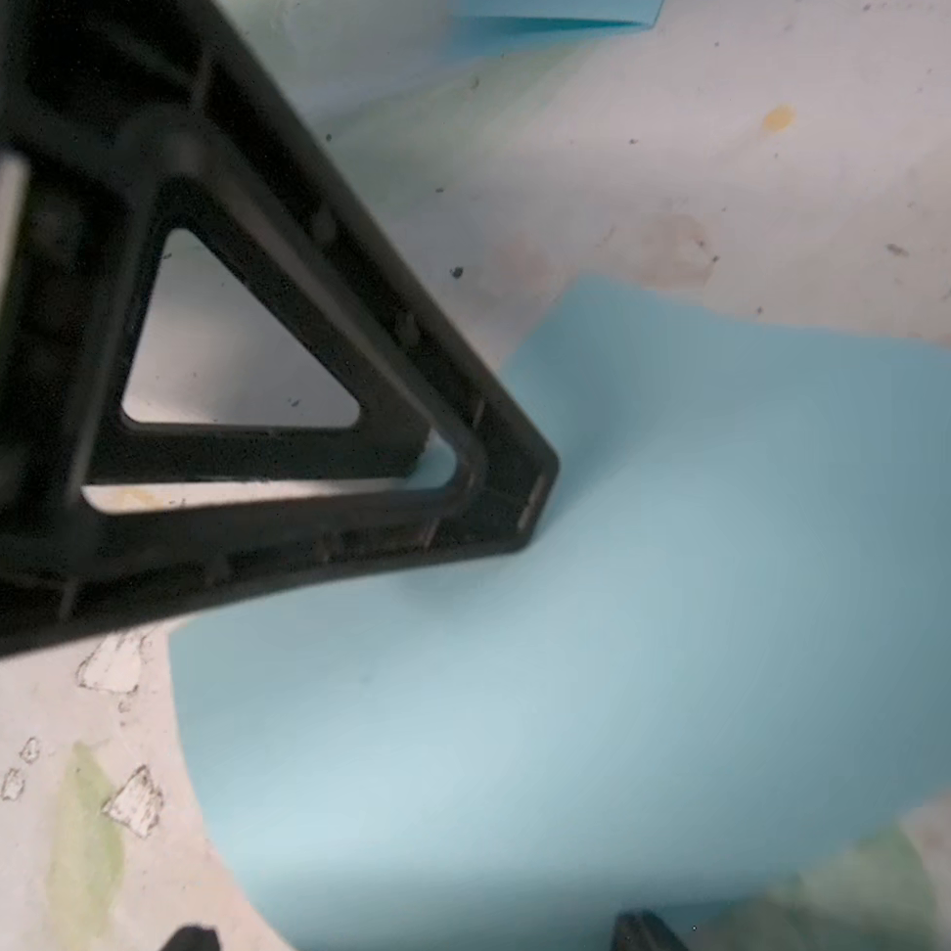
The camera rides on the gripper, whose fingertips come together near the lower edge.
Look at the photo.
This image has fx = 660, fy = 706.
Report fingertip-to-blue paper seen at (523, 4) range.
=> About 21.2 cm straight-line.
